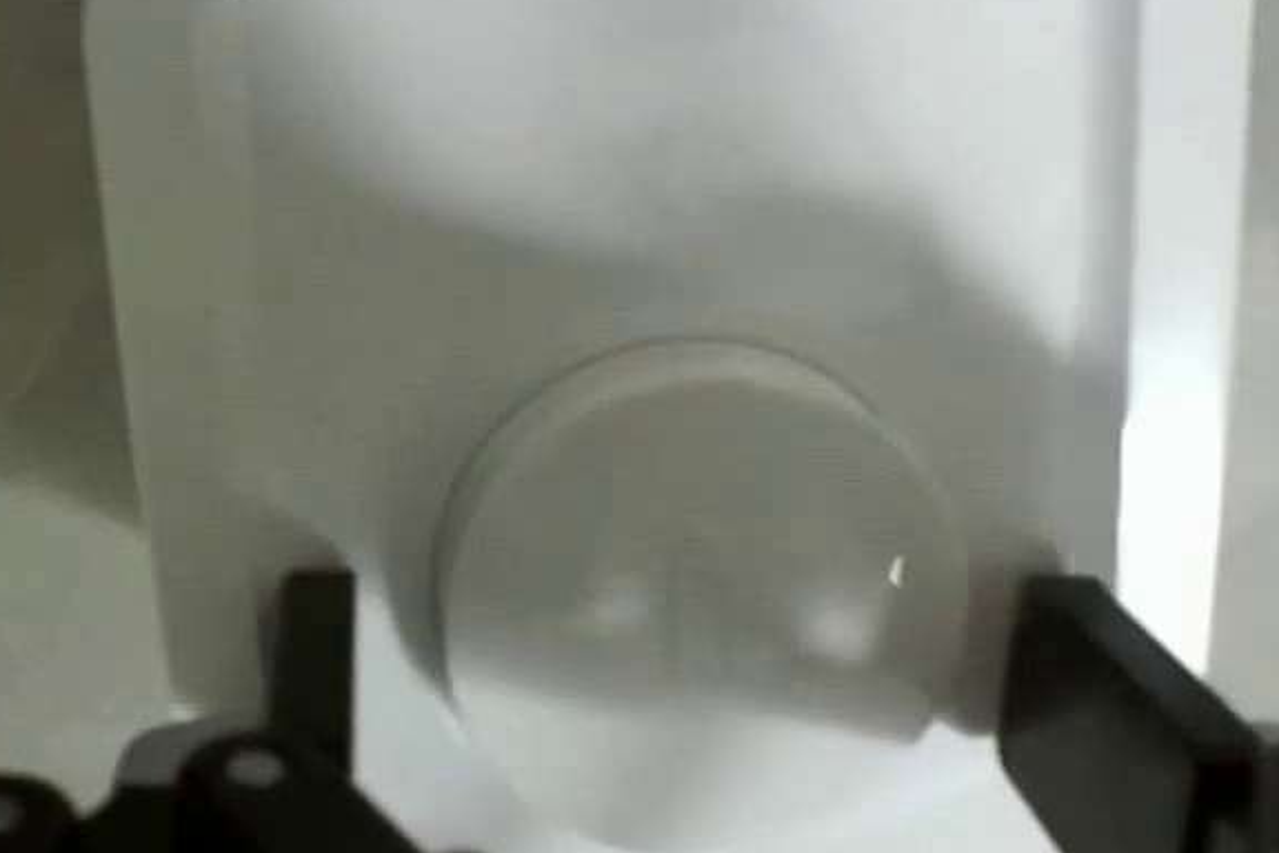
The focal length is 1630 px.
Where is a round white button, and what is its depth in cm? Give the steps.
Position in the image: (700, 549)
Endpoints: (504, 778), (880, 425)
Size in pixels = √((880 - 504)² + (778 - 425)²) = 516 px
Actual size ≈ 5.3 cm
Distance = focal length · actual size / size in pixels = 1630 · 5.3 / 516 = 16.7 cm
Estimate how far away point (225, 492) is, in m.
0.17
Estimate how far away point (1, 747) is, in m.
0.35
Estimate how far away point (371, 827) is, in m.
0.11
